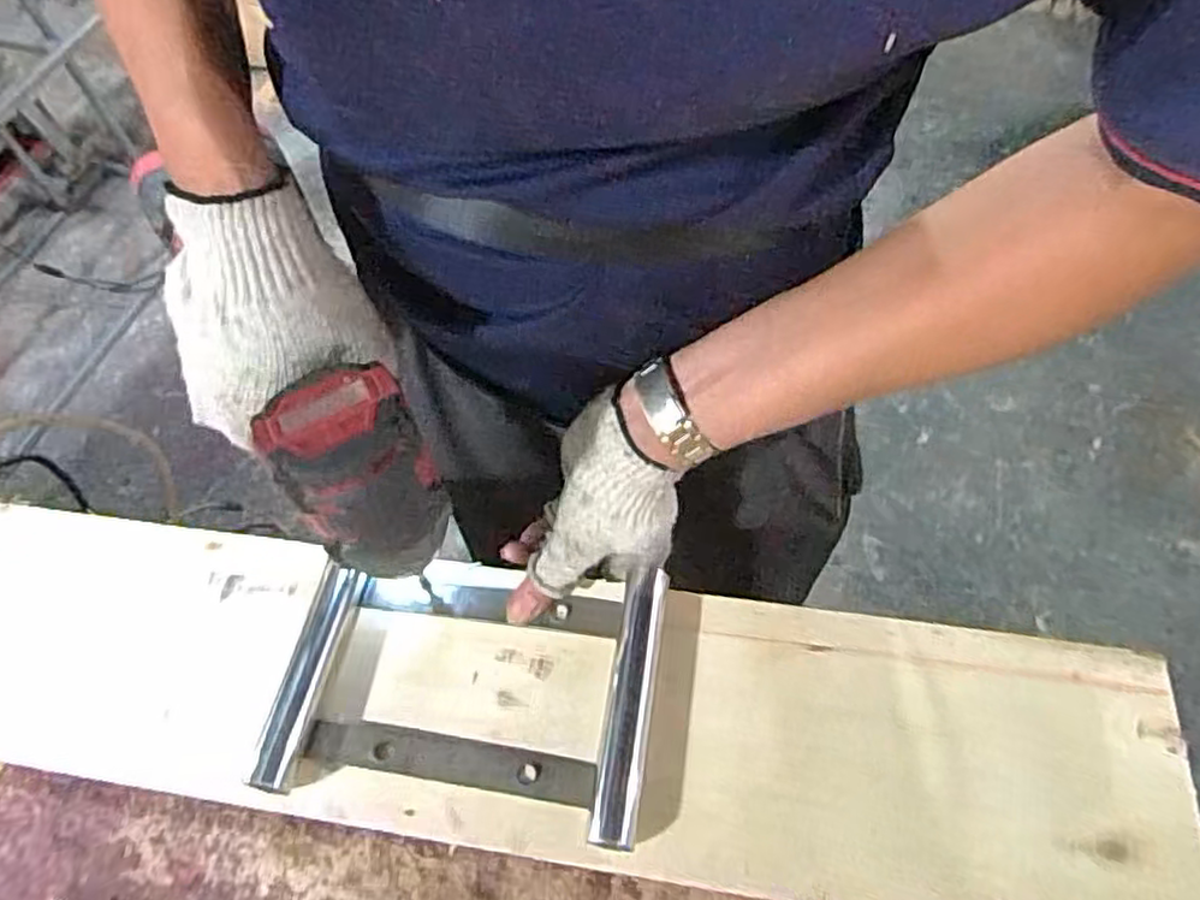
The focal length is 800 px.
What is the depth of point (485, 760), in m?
0.411
